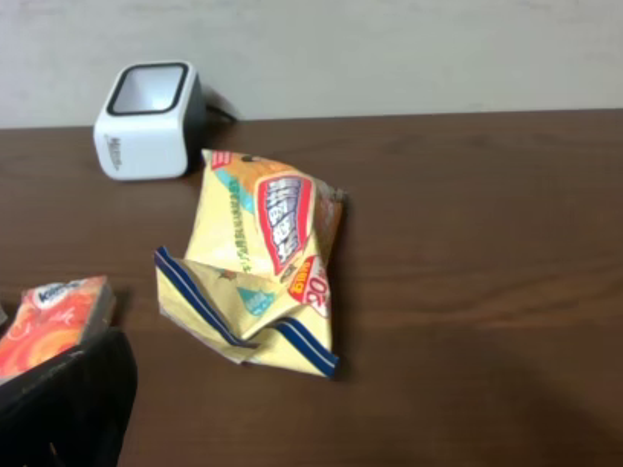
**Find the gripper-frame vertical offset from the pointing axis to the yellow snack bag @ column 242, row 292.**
down: 4.0 inches

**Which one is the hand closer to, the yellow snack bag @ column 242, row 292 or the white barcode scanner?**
the yellow snack bag

